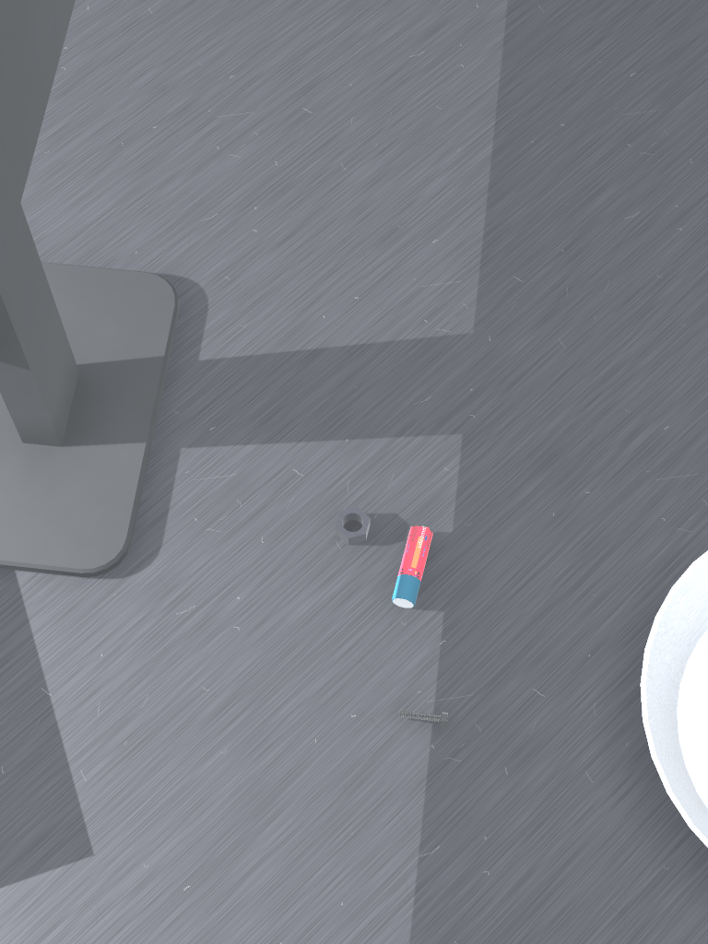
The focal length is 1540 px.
Depth estimate for the point at (348, 938), please.
A) 3248 millimetres
B) 2070 millimetres
C) 841 millimetres
D) 1319 millimetres
=> C
Please tell me the depth of the battery at (412, 566) as seen from the camera.
A) 924 millimetres
B) 1681 millimetres
=> A
Camera-to-bolt at (426, 716) range?
A) 4097 millimetres
B) 891 millimetres
C) 1910 millimetres
=> B
i need the depth for the point at (31, 418)
A) 1588 millimetres
B) 940 millimetres
=> B
Could you work out the distance between the battery at (412, 566) and the bolt at (426, 716)?
A) 91 millimetres
B) 149 millimetres
=> A
Can you tell how far the point at (115, 260) is from the camera?
A) 1045 millimetres
B) 478 millimetres
=> A
